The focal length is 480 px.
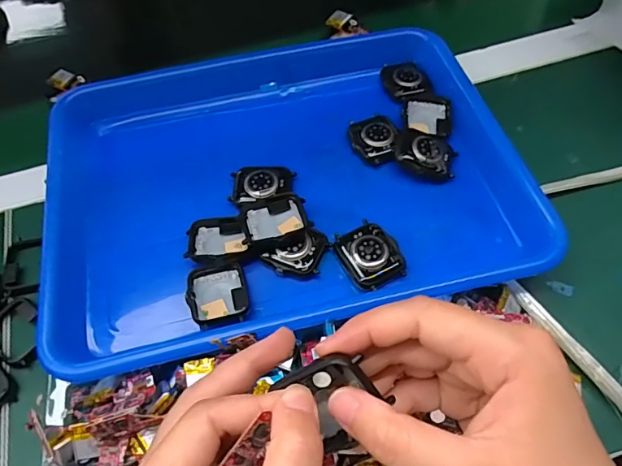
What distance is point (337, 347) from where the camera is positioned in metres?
0.18

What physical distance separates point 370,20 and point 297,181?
6.456 ft

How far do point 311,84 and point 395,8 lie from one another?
190.1 centimetres

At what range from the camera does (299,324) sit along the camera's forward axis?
0.950 feet

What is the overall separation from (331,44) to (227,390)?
32.0 centimetres

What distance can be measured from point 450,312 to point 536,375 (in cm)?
3.4

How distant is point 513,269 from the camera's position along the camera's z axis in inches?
11.79

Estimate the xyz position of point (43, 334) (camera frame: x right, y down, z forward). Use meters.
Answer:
(-0.157, 0.059, 0.273)

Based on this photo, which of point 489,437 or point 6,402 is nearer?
point 489,437

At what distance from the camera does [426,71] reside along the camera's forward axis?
1.344 feet

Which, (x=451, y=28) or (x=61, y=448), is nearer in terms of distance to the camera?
(x=61, y=448)

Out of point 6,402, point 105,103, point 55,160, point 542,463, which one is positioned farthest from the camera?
point 105,103

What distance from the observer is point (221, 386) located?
0.620 ft

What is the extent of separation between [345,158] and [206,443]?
248 mm

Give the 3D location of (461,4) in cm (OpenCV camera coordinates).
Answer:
(52.6, -80.2, 170.1)

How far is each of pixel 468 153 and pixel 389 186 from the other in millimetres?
63

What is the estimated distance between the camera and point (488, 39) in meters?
1.71

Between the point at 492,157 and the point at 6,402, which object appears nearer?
the point at 6,402

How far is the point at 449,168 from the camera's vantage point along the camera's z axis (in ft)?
1.17

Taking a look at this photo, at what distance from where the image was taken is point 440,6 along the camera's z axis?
1.77 m

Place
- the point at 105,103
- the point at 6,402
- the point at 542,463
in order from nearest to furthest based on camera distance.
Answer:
the point at 542,463 → the point at 6,402 → the point at 105,103

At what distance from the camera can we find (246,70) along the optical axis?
1.330 ft

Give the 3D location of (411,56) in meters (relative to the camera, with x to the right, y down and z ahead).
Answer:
(0.086, -0.151, 0.413)
